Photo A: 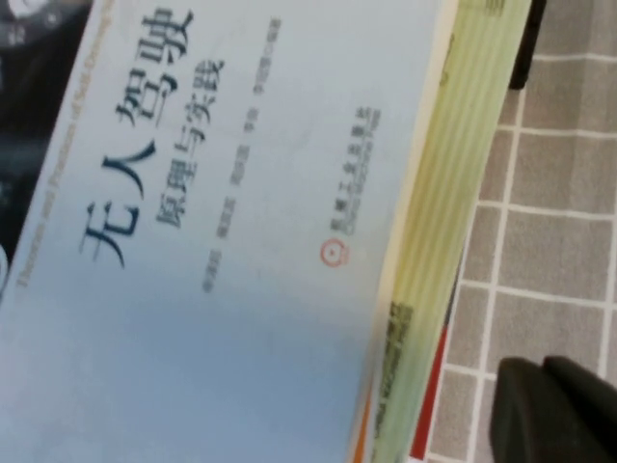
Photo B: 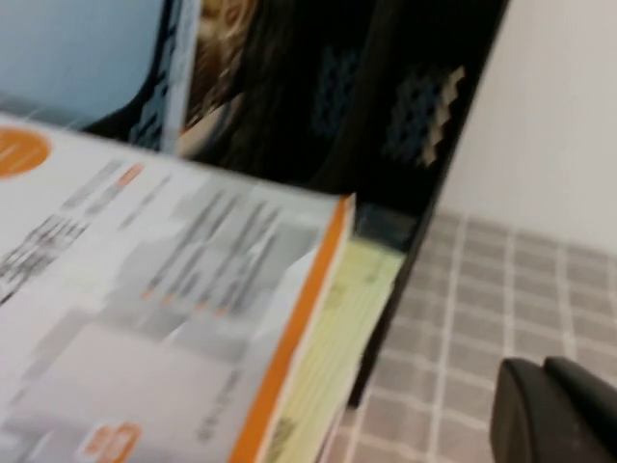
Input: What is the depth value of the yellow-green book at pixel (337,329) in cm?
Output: Depth: 26 centimeters.
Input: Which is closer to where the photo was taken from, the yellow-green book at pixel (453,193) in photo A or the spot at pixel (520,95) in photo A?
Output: The yellow-green book at pixel (453,193) in photo A is nearer.
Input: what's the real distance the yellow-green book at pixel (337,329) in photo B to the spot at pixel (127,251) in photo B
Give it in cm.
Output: 10 centimeters or so.
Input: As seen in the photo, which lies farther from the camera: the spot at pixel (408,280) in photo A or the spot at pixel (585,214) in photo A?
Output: That's the spot at pixel (585,214) in photo A.
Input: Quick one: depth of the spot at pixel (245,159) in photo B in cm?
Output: The camera is 53 centimeters from the spot at pixel (245,159) in photo B.
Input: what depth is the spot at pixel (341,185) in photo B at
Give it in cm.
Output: It's roughly 50 centimeters from the lens.
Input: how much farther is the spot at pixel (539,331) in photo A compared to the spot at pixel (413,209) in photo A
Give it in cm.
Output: About 10 centimeters further away.
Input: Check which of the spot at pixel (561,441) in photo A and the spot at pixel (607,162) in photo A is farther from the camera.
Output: The spot at pixel (607,162) in photo A is deeper.
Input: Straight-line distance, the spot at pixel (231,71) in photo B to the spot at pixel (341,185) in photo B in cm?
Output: My estimate is 13 centimeters.
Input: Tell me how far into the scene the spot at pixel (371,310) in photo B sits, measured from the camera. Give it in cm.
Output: Around 28 centimeters.
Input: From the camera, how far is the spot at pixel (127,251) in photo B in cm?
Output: Estimated at 26 centimeters.
